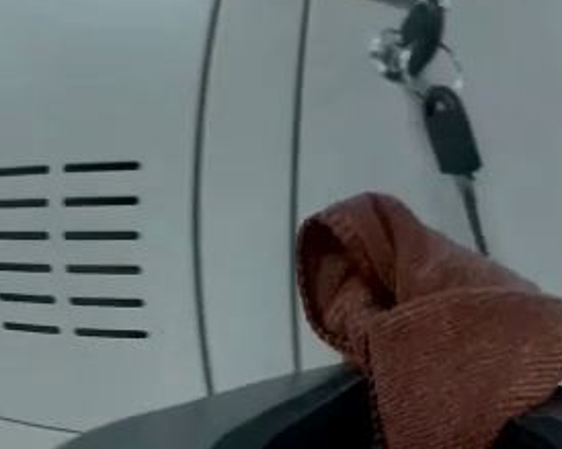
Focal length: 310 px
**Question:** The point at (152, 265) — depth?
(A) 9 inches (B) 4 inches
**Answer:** B

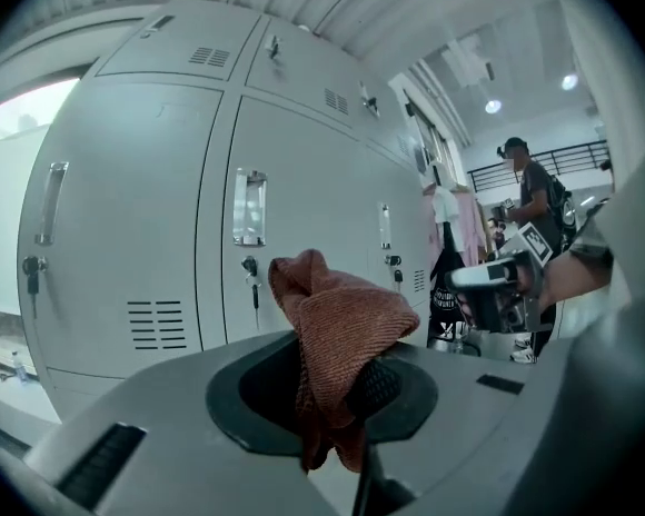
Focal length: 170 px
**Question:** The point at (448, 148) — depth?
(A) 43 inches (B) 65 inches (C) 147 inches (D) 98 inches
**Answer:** C

